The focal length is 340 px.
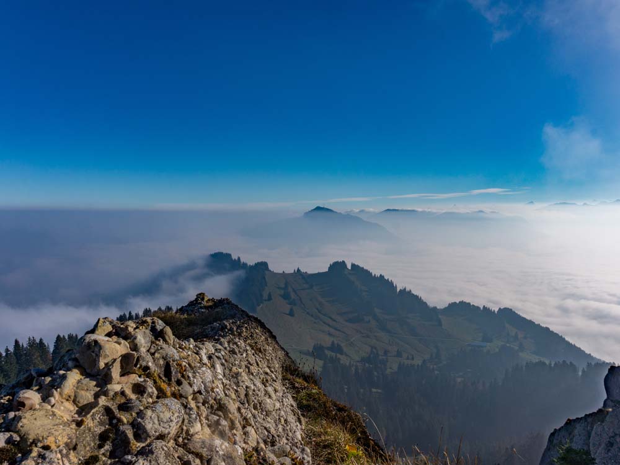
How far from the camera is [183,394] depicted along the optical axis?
7.33 meters

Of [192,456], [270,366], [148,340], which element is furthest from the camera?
[270,366]

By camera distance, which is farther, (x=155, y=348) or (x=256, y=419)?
(x=256, y=419)

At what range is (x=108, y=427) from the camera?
5.59 m

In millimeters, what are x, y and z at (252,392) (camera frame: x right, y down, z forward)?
(-1741, 4865, 10352)

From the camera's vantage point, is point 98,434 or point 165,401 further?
point 165,401

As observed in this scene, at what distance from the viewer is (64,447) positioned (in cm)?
502

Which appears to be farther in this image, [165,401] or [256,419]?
[256,419]

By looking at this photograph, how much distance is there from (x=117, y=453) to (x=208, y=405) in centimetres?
247

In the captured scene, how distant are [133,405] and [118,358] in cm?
103

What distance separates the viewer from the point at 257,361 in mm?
12945

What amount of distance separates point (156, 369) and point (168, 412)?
1128 millimetres

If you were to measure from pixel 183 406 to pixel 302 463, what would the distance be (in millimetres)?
3921

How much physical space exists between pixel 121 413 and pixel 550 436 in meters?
46.9

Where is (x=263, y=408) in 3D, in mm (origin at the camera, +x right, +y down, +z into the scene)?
(-1395, 5258, 10164)

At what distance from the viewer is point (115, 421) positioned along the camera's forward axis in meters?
5.70

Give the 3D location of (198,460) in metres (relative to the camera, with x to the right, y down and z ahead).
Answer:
(-2.02, 4.15, 6.19)

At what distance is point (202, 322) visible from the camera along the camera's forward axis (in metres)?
17.3

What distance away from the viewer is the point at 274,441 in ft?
30.0

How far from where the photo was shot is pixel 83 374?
6.25 meters

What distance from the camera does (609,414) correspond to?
30375 millimetres

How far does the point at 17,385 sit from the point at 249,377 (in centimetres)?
625

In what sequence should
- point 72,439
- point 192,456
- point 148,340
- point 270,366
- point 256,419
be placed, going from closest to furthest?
point 72,439, point 192,456, point 148,340, point 256,419, point 270,366
